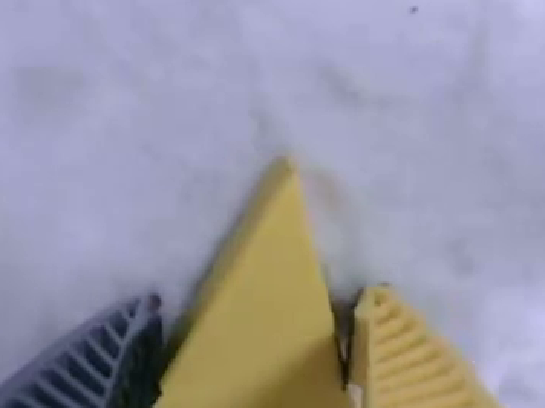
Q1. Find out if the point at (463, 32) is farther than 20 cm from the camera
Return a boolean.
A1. false

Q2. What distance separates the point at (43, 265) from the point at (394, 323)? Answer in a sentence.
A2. My estimate is 5.8 cm.

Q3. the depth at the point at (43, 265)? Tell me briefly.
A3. Somewhere near 11.5 cm.

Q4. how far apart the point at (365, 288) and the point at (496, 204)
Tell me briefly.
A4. Around 2.5 cm.

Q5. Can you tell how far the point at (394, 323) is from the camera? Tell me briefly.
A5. 11.3 cm.

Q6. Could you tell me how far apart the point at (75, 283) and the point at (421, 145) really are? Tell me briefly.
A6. Just about 6.2 cm.

